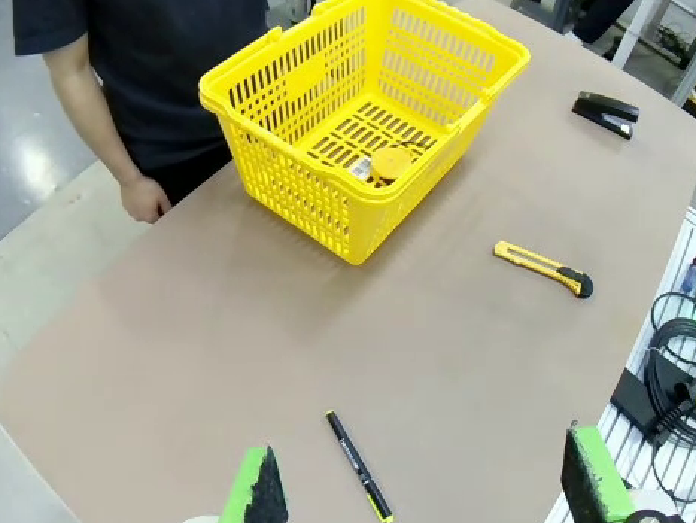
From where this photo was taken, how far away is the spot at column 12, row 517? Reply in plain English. The depth of the spot at column 12, row 517 is 120.8 cm.
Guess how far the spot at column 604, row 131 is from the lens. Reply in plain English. In this image, the depth of the spot at column 604, row 131 is roughly 86.1 cm.
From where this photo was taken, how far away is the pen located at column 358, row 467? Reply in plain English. The distance between the lens and the pen located at column 358, row 467 is 53.2 cm.
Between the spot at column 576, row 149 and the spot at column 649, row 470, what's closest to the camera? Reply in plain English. Between the spot at column 576, row 149 and the spot at column 649, row 470, the one that comes first in depth is the spot at column 649, row 470.
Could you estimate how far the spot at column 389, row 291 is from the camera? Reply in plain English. The range from the camera to the spot at column 389, row 291 is 65.6 cm.
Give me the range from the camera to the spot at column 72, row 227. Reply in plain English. Along the camera's viewing axis, the spot at column 72, row 227 is 172.8 cm out.
